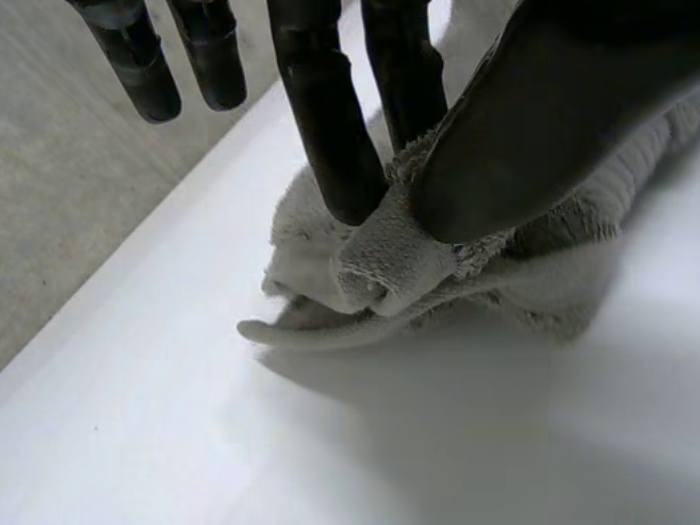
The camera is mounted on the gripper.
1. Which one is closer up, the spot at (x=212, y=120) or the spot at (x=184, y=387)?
The spot at (x=184, y=387) sits closer.
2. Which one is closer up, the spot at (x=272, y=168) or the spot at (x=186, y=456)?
The spot at (x=186, y=456) sits closer.
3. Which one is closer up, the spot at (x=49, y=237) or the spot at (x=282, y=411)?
The spot at (x=282, y=411) sits closer.
